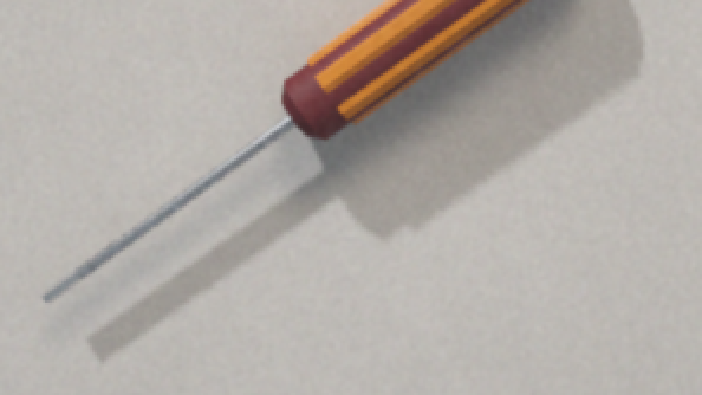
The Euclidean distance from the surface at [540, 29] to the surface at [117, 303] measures 118 mm.
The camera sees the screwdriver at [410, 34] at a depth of 216 mm.
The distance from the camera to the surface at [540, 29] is 232 mm.
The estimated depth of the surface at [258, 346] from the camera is 251 mm.
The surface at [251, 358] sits 251 mm from the camera.
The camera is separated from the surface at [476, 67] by 234 mm.
